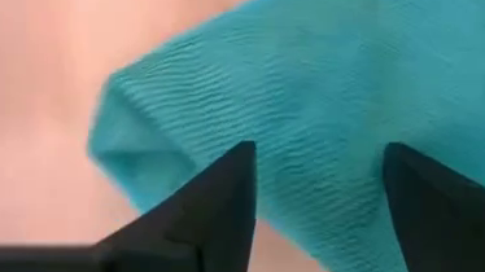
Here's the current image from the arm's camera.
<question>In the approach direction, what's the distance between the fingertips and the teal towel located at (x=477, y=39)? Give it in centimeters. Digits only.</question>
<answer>1.3</answer>
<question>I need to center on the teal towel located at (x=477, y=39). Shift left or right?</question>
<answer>right</answer>
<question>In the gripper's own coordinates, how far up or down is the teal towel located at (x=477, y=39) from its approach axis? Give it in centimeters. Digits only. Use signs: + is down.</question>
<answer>-3.2</answer>
